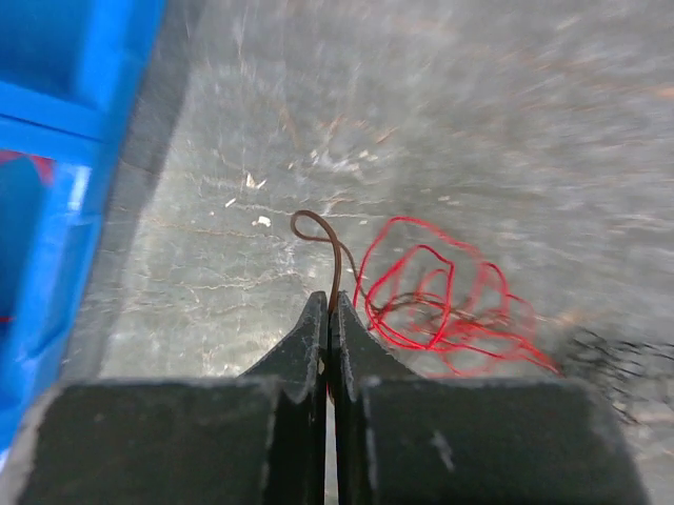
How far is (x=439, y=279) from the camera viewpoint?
0.282 meters

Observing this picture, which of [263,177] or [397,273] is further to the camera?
[397,273]

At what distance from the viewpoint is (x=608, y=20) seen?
10.14 inches

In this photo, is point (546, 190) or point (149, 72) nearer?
point (149, 72)

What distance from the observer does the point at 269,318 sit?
0.271 meters

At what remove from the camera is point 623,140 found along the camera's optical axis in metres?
0.277

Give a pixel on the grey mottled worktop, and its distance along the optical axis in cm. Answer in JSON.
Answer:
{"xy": [242, 126], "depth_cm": 24.3}

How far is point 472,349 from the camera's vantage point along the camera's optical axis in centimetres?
29.7

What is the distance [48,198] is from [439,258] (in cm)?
22.3

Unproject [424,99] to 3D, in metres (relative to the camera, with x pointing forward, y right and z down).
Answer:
(0.253, 0.055, -0.095)

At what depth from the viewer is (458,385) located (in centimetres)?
3.4

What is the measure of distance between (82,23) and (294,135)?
126mm

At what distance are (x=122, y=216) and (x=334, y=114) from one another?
14.1 cm

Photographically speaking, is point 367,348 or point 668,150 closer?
point 367,348

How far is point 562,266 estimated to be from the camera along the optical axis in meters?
0.292

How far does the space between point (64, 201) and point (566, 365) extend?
343mm

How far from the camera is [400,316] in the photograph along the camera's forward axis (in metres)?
0.284

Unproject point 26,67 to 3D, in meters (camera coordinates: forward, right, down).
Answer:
(0.218, -0.165, -0.099)

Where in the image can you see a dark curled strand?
(335,258)
